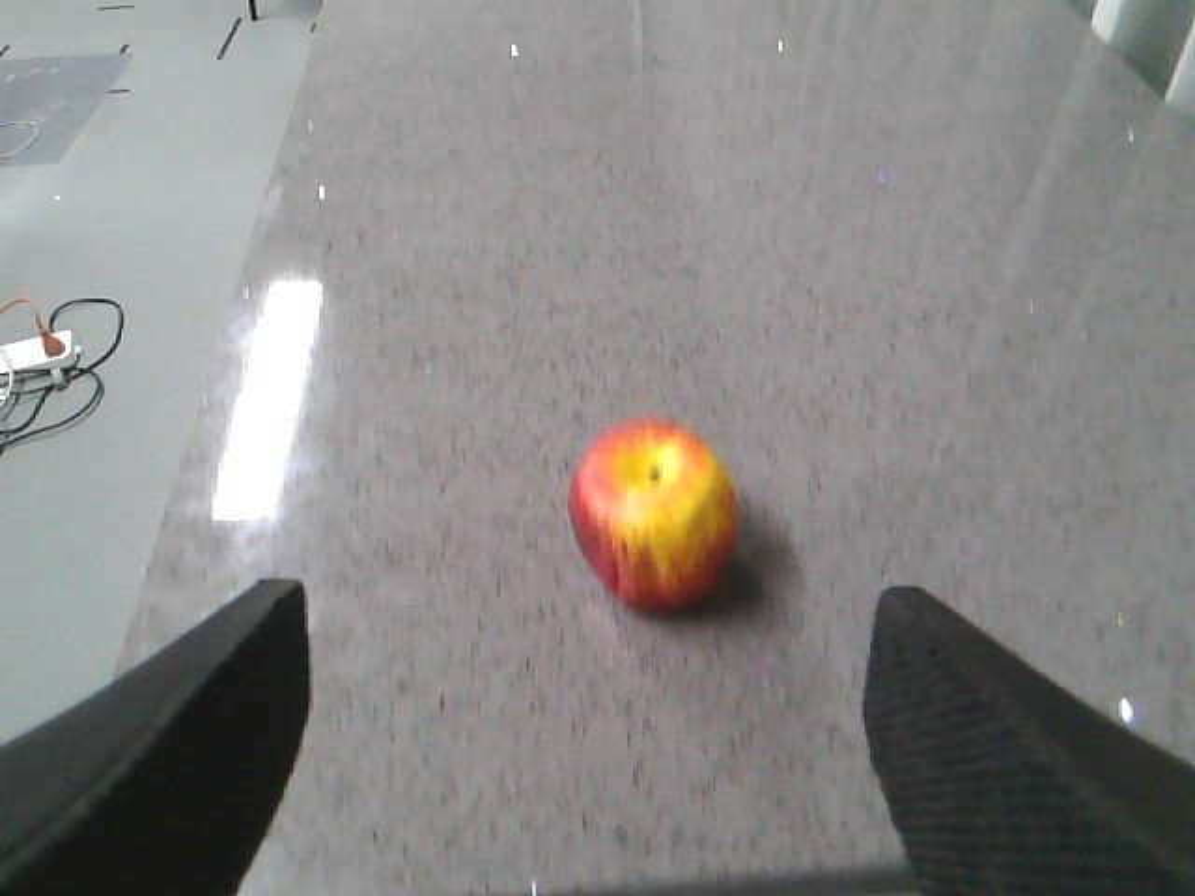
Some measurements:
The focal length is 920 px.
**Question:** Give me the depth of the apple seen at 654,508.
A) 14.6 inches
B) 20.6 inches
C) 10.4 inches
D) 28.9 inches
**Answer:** A

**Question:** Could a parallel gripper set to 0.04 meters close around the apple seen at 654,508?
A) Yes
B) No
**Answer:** B

